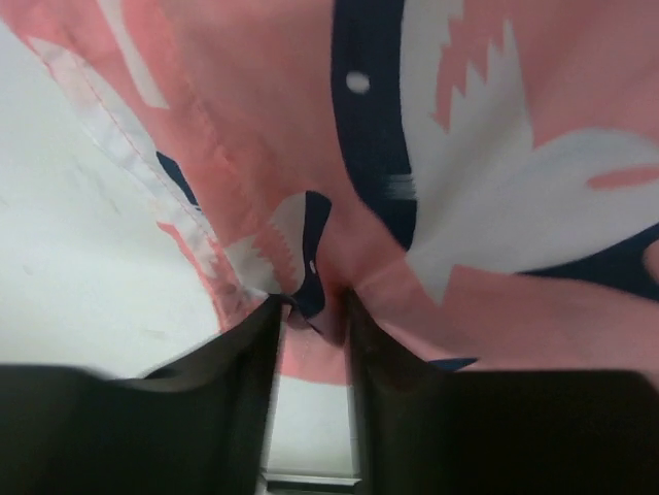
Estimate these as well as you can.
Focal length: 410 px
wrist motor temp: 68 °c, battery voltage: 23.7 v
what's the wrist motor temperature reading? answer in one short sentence the wrist motor is at 68 °c.
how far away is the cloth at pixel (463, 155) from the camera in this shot 0.101 m
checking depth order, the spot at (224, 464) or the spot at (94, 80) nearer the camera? the spot at (224, 464)
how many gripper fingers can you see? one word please two
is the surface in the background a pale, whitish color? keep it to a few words yes, it's pale
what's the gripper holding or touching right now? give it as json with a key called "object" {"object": "patterned fabric"}
